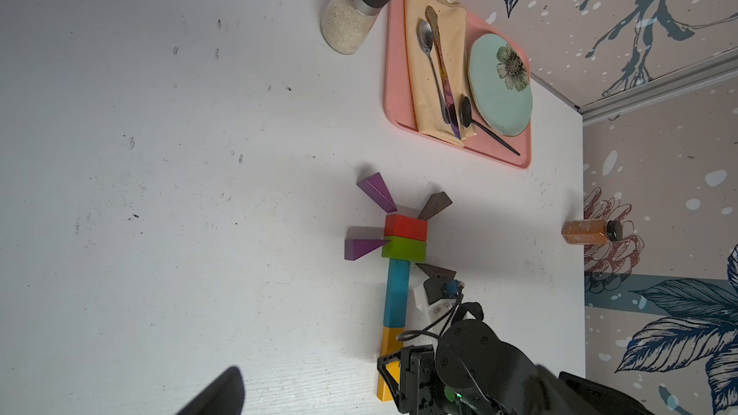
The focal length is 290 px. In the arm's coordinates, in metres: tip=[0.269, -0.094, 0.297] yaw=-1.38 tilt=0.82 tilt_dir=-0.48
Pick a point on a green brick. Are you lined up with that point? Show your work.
Green brick: pixel (404, 248)
Going straight down, the gripper lands at: (245, 294)
Error right in the picture ≈ 0.200 m
Error up in the picture ≈ 0.052 m
Picture right, in the arm's axes = (cos(yaw), sin(yaw)) = (cos(-1.38), sin(-1.38)) = (0.190, -0.982)
Picture up, in the arm's axes = (-sin(yaw), cos(yaw)) = (0.982, 0.190)
Move = error right × picture right + error up × picture up = 0.200 × (0.190, -0.982) + 0.052 × (0.982, 0.190) = (0.089, -0.187) m
New position = tip + move = (0.269, -0.094) + (0.089, -0.187) = (0.358, -0.281) m
Length of the move = √(0.089² + (-0.187)²) = 0.207 m
Lined up (within 0.02 m)? 0.207 ≥ 0.02, so no
